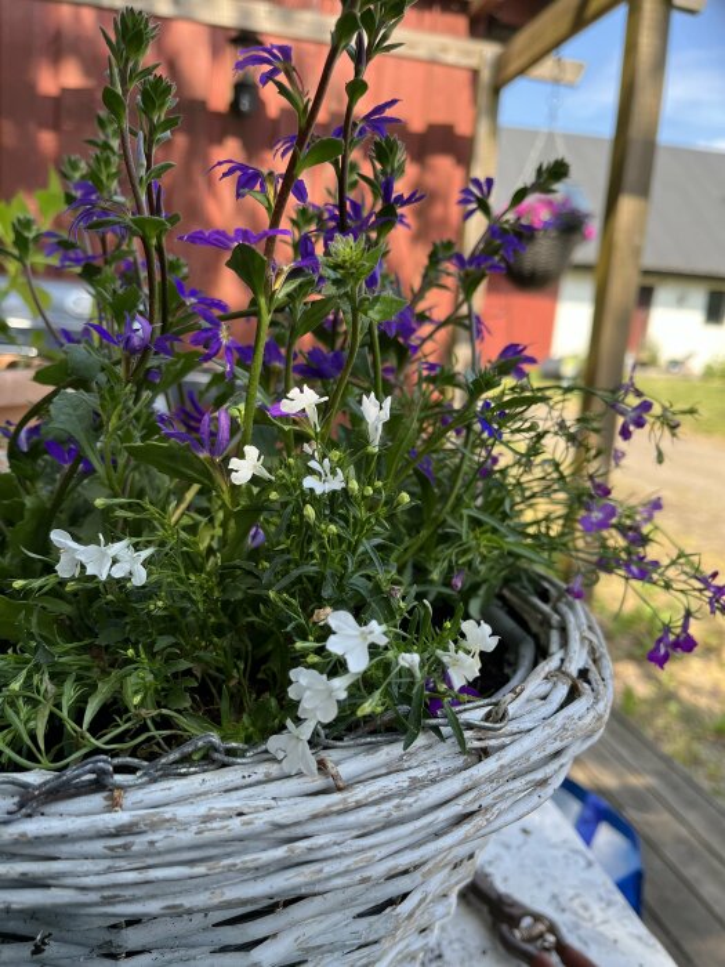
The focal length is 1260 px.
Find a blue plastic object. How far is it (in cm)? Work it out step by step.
Pixel: (605, 837)
Opposite edges: (565, 779), (641, 912)
Apparent size = sqrt((641 - 565)**2 + (912 - 779)**2) = 153 px
True size ~ 17.0 cm
Depth = focal length * true size / apparent size = 1260 * 17.0 / 153 = 140.0 cm
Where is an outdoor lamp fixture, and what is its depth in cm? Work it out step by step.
Pixel: (245, 80)
Opposite edges: (243, 116), (245, 31)
Apparent size = sqrt((245 - 243)**2 + (116 - 31)**2) = 85 px
True size ~ 19.6 cm
Depth = focal length * true size / apparent size = 1260 * 19.6 / 85 = 290.5 cm
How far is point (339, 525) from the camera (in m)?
0.832
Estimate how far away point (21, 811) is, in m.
0.742
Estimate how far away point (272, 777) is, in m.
0.771
